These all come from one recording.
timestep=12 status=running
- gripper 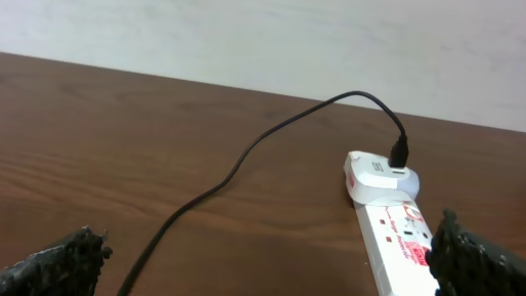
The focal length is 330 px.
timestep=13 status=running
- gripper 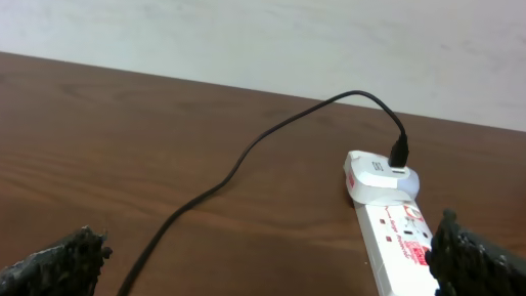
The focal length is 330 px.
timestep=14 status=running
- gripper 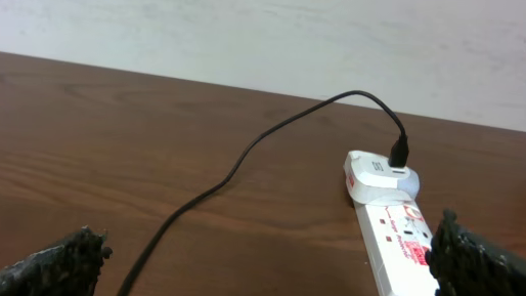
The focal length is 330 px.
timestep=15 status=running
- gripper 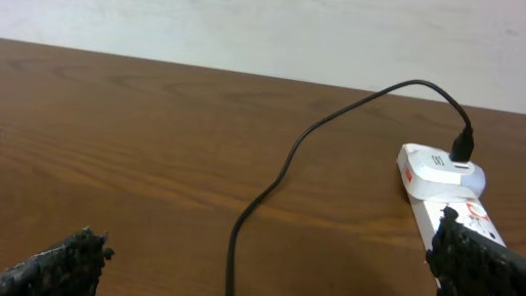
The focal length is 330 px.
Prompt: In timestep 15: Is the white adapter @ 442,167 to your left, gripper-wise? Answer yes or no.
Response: No

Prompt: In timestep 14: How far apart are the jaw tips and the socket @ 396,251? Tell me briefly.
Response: I estimate 239 mm.

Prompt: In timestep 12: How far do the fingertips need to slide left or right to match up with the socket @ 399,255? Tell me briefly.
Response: 122 mm to the right.

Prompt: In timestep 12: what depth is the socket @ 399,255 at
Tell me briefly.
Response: 287 mm from the camera.

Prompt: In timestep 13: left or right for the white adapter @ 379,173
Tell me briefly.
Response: It's right for the white adapter @ 379,173.

